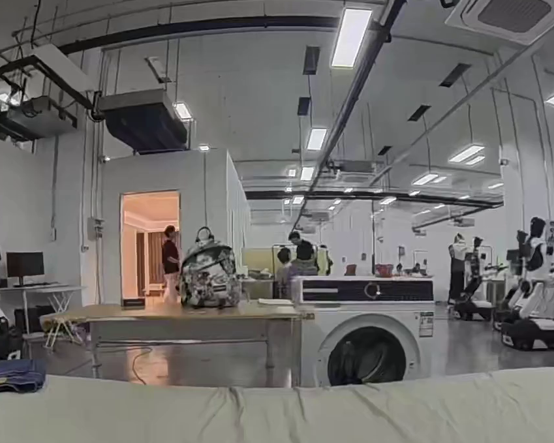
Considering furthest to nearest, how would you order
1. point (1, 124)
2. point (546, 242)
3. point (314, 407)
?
point (1, 124) → point (546, 242) → point (314, 407)

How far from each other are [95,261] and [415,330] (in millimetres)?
6057

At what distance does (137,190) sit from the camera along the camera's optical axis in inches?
261.03

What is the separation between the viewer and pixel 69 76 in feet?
13.553

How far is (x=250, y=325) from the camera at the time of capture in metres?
1.401

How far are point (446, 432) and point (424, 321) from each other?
0.952 meters

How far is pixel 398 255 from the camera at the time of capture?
747.6cm

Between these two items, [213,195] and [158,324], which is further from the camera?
[213,195]

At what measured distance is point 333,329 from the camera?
1474mm

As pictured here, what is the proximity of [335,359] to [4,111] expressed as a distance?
6.008 m

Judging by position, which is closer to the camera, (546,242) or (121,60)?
(546,242)

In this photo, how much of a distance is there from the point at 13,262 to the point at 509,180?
8571 millimetres

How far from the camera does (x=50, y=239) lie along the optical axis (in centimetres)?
561.6

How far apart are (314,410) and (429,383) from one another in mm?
376

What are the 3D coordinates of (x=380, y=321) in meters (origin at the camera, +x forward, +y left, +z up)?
(1.480, -0.437, -0.400)

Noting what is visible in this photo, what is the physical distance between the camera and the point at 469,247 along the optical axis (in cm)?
693.1

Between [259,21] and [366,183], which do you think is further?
[366,183]

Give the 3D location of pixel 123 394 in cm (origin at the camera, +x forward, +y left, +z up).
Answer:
(81.0, 38.9, -42.4)

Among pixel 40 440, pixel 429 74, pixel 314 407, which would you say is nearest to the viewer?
pixel 40 440

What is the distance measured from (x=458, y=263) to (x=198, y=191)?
17.004 feet

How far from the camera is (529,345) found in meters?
3.552

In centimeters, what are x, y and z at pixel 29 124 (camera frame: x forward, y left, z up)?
(510.4, 387.9, 179.8)

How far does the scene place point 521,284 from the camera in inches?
162.66
